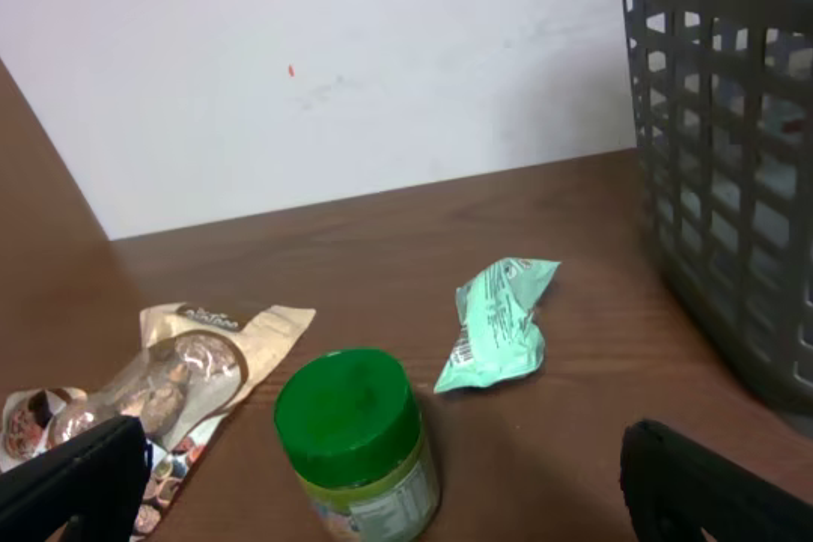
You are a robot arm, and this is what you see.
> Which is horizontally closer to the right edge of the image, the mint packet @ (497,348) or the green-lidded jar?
the mint packet
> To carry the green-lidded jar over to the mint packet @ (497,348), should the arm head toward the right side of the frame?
yes
